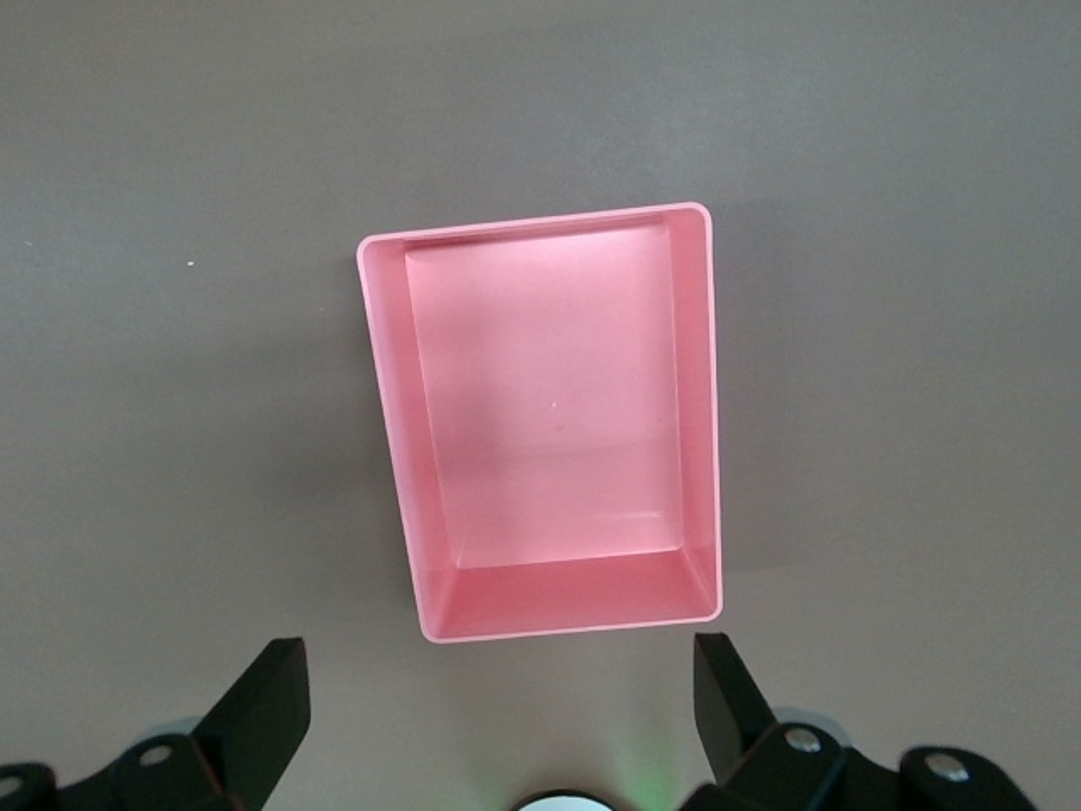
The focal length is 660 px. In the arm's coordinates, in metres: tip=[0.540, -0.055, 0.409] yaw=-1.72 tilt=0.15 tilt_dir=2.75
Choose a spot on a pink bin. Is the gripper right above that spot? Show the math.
Pink bin: pixel (543, 347)
Spot straight below the gripper: (543, 353)
Offset right in the image ~ 0.000 m
Offset up in the image ~ 0.005 m
Image right, in the arm's axes = (cos(yaw), sin(yaw)) = (cos(-1.72), sin(-1.72)) = (-0.149, -0.989)
Image up, in the arm's axes = (-sin(yaw), cos(yaw)) = (0.989, -0.149)
Move = offset right * image right + offset up * image up = 0.000 * (-0.149, -0.989) + 0.005 * (0.989, -0.149) = (0.005, -0.001) m
Goal = tip + move = (0.540, -0.055) + (0.005, -0.001) = (0.545, -0.056) m
Length of the move = sqrt(0.005**2 + (-0.001)**2) = 0.005 m
Lined up (within 0.02 m)? 0.005 < 0.02, so yes
